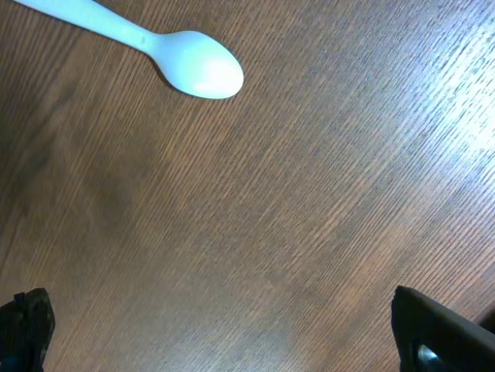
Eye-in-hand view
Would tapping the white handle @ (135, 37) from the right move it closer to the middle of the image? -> no
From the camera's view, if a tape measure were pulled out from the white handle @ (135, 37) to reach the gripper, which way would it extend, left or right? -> right
